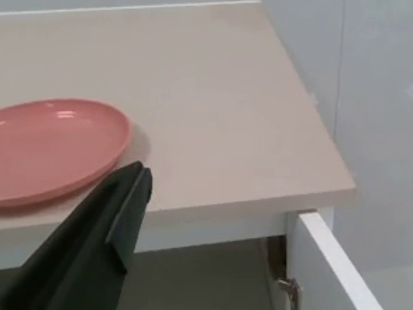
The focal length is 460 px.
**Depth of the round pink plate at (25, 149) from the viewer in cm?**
47.6 centimetres

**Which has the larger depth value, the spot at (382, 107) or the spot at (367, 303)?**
the spot at (382, 107)

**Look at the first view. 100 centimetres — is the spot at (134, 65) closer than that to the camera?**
yes

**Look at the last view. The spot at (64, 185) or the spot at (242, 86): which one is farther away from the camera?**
the spot at (242, 86)

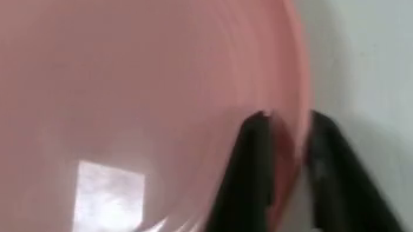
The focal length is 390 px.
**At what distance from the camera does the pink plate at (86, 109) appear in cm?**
16.0 centimetres

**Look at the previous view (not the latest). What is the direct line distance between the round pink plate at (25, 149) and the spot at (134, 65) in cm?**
21.4 centimetres

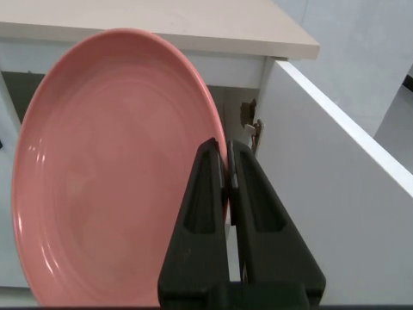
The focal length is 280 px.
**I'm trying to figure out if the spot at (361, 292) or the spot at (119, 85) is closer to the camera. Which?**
the spot at (119, 85)

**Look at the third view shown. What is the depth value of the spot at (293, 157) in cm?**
31.7 centimetres

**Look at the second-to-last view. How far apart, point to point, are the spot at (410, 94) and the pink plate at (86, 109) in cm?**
12.3 centimetres

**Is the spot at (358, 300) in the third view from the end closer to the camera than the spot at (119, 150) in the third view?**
no

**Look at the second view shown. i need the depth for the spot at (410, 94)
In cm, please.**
12.6 centimetres

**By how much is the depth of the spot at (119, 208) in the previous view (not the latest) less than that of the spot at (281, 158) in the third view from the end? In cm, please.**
27.4 centimetres

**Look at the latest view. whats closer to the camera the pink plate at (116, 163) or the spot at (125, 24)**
the pink plate at (116, 163)

